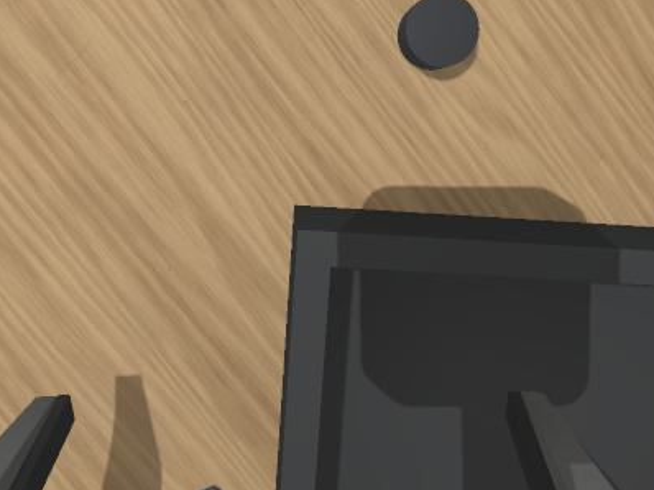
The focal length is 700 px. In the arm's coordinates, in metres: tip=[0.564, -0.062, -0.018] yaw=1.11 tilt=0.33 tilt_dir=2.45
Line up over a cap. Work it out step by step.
Cap: pixel (437, 32)
Spot straight below the gripper: (286, 343)
Offset right in the image ≈ 0.034 m
Offset up in the image ≈ 0.071 m
Image right, in the arm's axes = (cos(yaw), sin(yaw)) = (cos(1.11), sin(1.11)) = (0.445, 0.896)
Image up, in the arm's axes = (-sin(yaw), cos(yaw)) = (-0.896, 0.445)
Move = offset right · image right + offset up · image up = 0.034 · (0.445, 0.896) + 0.071 · (-0.896, 0.445) = (-0.048, 0.062) m
Goal = tip + move = (0.564, -0.062) + (-0.048, 0.062) = (0.516, 0.000) m
Distance to move = √((-0.048)² + 0.062²) = 0.078 m
Already lined up (within 0.02 m)? 0.078 ≥ 0.02, so no
